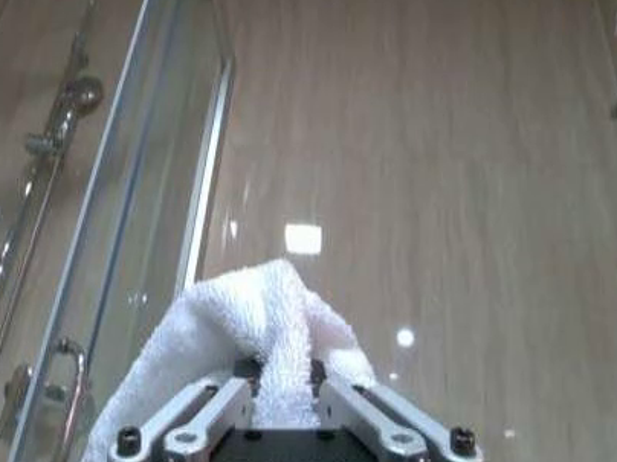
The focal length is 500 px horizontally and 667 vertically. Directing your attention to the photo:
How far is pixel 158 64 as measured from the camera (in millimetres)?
981

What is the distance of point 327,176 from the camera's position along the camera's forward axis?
1.383 metres

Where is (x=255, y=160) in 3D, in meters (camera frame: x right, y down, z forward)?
(-0.151, -0.152, 1.403)

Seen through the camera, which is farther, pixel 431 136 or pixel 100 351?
pixel 431 136

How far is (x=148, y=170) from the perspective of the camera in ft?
3.103

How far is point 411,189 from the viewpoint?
1368 millimetres

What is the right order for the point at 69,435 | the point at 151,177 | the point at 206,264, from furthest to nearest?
the point at 206,264
the point at 151,177
the point at 69,435

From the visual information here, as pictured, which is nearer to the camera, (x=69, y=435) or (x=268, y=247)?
(x=69, y=435)

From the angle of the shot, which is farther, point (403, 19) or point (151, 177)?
point (403, 19)

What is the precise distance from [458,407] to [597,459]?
276 millimetres

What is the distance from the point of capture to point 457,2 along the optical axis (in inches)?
63.71

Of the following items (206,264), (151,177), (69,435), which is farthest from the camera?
(206,264)

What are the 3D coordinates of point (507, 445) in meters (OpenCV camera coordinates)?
(0.421, 0.343, 1.122)

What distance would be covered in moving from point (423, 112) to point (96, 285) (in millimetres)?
1004

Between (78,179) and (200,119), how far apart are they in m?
0.388

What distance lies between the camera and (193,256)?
122.6cm

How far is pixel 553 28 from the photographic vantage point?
61.54 inches

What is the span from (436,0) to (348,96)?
0.408m

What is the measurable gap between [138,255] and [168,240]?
206mm

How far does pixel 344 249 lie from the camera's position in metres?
1.303

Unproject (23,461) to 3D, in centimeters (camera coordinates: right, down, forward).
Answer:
(-37.7, 23.0, 62.8)

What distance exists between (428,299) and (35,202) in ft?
3.594

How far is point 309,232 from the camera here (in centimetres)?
132.0
